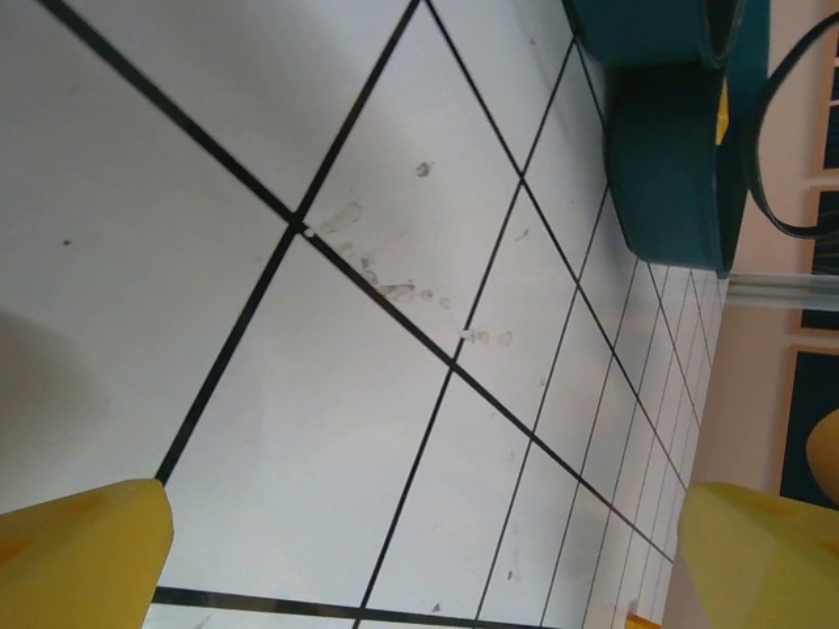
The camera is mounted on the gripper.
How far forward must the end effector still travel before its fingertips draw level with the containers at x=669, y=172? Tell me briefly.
Estimated 24.9cm.
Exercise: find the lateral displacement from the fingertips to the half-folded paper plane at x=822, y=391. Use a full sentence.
I can't find the half-folded paper plane in this picture.
